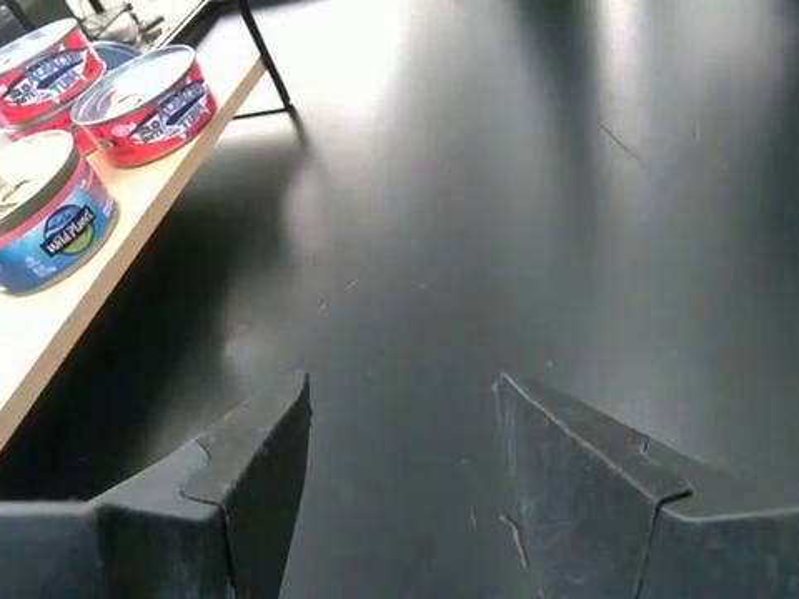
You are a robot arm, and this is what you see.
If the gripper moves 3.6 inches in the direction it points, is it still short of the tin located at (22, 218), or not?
yes
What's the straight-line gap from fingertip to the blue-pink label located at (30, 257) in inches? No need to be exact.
9 inches
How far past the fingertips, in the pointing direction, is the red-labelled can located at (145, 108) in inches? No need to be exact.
9 inches
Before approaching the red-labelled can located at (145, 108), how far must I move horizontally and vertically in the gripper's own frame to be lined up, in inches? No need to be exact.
left 5 inches / up 2 inches
